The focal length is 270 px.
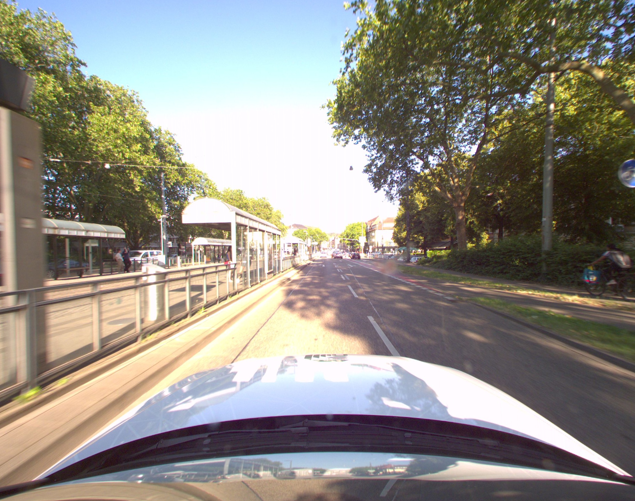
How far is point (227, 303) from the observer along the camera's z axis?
6.92 meters

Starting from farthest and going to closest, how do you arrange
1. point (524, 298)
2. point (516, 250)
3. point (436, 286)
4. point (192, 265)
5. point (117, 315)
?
point (192, 265), point (516, 250), point (436, 286), point (524, 298), point (117, 315)

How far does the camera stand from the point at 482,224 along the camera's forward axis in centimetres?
2863

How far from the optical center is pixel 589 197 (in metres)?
19.9

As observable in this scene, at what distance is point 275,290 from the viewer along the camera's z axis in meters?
10.6

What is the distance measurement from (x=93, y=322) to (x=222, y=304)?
3.64m

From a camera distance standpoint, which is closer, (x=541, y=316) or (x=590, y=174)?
(x=541, y=316)

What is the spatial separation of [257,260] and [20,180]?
27.2ft

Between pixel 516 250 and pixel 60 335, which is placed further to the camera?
pixel 516 250

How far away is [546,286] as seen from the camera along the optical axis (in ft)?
32.4

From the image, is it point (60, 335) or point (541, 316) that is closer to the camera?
point (60, 335)

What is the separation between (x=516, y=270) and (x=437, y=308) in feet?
29.6

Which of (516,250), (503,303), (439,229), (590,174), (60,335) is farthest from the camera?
(439,229)

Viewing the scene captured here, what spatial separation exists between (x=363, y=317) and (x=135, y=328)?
4486 millimetres

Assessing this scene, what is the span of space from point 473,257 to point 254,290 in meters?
14.2

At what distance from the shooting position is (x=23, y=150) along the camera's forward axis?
8.94 feet

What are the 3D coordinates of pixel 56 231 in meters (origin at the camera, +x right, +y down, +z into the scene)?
(-12.22, -0.90, 12.70)

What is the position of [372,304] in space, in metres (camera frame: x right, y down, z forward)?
(1.59, 1.56, 7.63)

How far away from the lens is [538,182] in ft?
79.7

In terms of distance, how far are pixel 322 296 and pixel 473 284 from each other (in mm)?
7010

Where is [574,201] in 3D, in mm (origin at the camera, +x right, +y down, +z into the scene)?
(18760, -3561, 19035)

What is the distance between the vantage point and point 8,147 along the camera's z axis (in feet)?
8.74

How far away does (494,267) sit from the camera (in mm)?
14670
